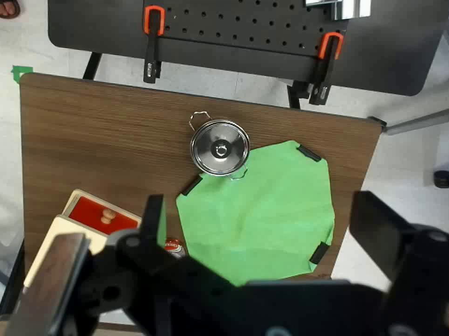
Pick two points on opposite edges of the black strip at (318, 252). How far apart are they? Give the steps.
Physical span ≈ 4.9 cm
Endpoints: (312, 262), (325, 243)
Span in the image = √((325 − 312)² + (262 − 243)²) = 23 px
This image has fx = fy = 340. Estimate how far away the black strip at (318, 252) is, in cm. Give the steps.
Depth = focal length × physical span / span in the image = 340 × 4.9 / 23 = 72.4 cm
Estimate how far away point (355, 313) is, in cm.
9.1
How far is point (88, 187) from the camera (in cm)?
65.3
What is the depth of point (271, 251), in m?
0.713
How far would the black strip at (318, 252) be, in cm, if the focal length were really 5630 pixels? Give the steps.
Depth = focal length × physical span / span in the image = 5630 × 4.9 / 23 = 1199.4 cm
